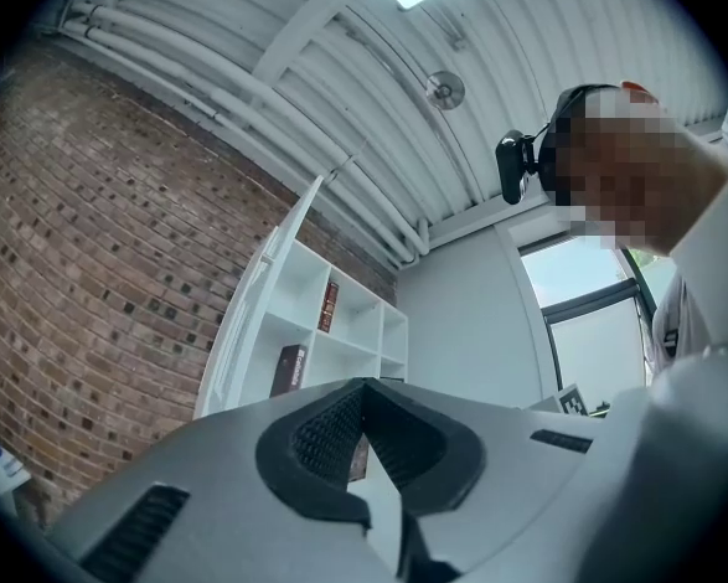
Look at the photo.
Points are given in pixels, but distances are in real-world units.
A straight line from point (455, 268) to point (230, 145) would be 1.91 m long.
Of point (475, 149) and point (295, 361), the one in front from the camera's view is point (295, 361).
Of point (521, 364) and point (466, 282), the more distant from the viewpoint is point (466, 282).
Of the pair point (230, 145) and point (221, 375), the one farther out is point (230, 145).
Point (455, 268) is at a depth of 1.49 m.
The distance from point (466, 282) to point (221, 375) is 1.56 m.
Measured in 3D, the distance from point (295, 361) to point (521, 364) is 1.24 m.
